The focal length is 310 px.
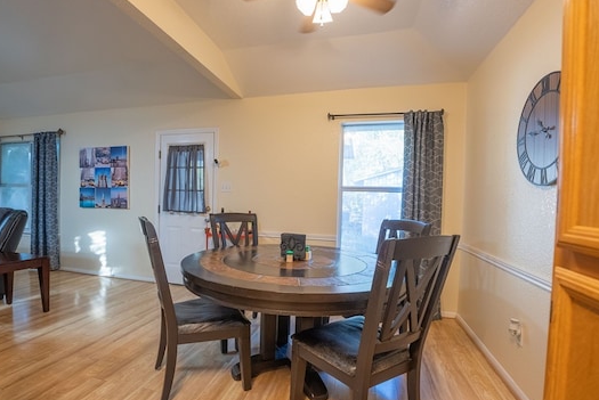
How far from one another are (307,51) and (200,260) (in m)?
2.33

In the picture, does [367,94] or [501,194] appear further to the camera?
[367,94]

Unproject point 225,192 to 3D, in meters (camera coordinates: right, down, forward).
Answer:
(-0.95, -0.10, 3.85)

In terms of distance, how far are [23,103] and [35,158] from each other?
834mm

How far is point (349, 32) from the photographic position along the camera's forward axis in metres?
2.90

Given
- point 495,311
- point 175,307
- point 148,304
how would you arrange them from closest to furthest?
point 175,307, point 495,311, point 148,304

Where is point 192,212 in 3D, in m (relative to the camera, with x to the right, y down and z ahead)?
(-1.42, 0.17, 3.94)

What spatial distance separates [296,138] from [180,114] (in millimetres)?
1622

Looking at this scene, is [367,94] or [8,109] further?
[8,109]

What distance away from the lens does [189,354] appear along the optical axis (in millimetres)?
2192

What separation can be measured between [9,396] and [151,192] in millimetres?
2817

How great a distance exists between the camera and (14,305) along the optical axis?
2.94 meters

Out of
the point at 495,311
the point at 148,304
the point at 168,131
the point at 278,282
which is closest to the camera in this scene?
the point at 278,282

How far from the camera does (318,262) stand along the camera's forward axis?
2037mm

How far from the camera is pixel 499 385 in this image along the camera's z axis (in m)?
2.05

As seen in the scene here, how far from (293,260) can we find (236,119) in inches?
93.6

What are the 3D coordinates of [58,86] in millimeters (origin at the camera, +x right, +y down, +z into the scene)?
(-3240, -1531, 3911)

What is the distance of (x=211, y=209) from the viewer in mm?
3887

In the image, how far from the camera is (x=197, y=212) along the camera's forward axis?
3.92 m

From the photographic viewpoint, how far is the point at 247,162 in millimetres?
3770

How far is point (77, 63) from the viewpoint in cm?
338

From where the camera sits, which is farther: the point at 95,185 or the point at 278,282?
the point at 95,185

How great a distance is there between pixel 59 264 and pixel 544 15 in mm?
5992
